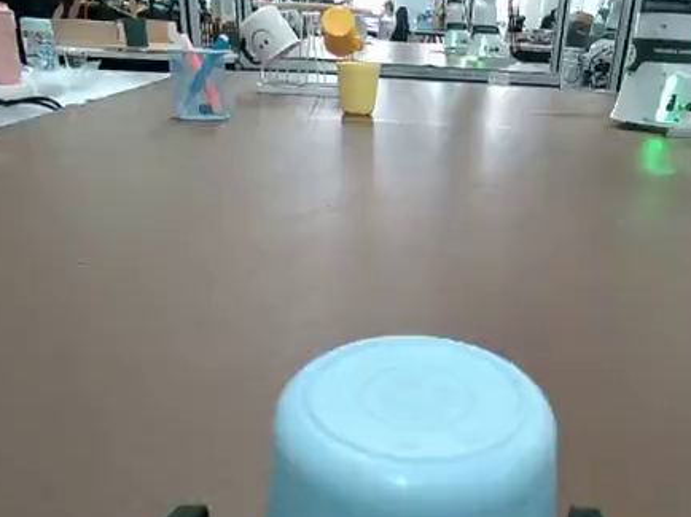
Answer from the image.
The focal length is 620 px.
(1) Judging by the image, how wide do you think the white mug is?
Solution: 10.6 cm
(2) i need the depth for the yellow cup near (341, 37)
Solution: 123.3 cm
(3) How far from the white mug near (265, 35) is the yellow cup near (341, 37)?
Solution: 15.1 cm
